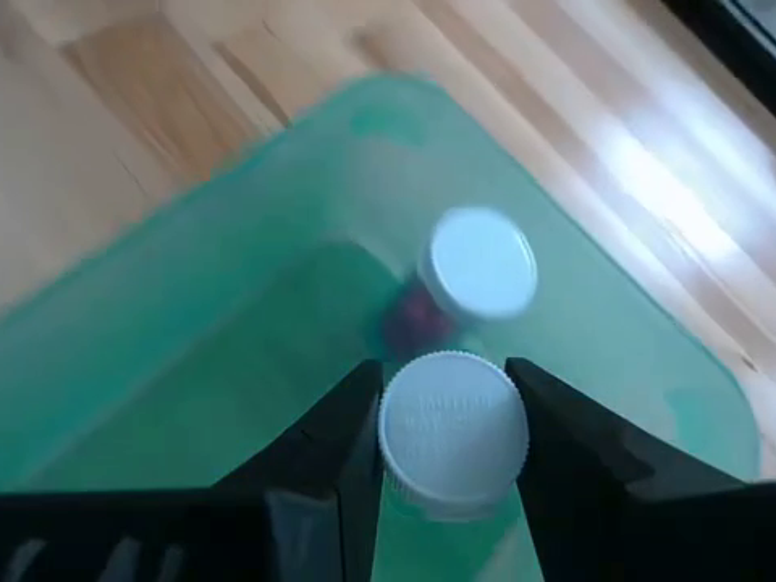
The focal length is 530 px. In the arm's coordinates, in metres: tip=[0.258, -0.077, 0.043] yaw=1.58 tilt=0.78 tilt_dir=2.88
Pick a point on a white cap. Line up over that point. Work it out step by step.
White cap: at (455, 406)
Going straight down, the gripper lands at: (453, 381)
Gap right in the image: about -0.006 m
Gap up in the image: about -0.008 m
Image right, in the arm's axes = (cos(yaw), sin(yaw)) = (cos(1.58), sin(1.58)) = (-0.009, 1.000)
Image up, in the arm's axes = (-sin(yaw), cos(yaw)) = (-1.000, -0.009)
Move = gap right * image right + gap up * image up = -0.006 * (-0.009, 1.000) + (-0.008) * (-1.000, -0.009) = (0.008, -0.006) m
New position = tip + move = (0.258, -0.077) + (0.008, -0.006) = (0.266, -0.083) m
Distance to move = sqrt(0.008^2 + (-0.006)^2) = 0.010 m
Lined up before moving (within 0.02 m)? 0.010 < 0.02, so yes
